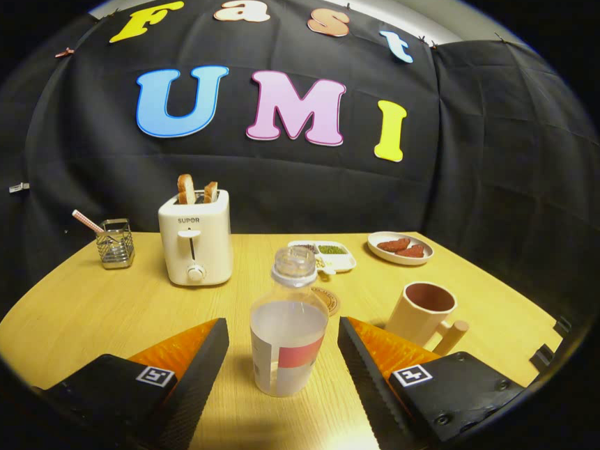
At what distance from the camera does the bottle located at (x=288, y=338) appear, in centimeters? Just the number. 14.1
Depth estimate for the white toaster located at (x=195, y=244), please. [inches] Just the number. 13.8
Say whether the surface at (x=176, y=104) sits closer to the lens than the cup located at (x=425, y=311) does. No
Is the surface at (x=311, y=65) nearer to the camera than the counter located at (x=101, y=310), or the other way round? counter located at (x=101, y=310)
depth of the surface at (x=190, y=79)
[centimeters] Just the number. 52.7
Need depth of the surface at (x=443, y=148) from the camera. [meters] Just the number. 0.954
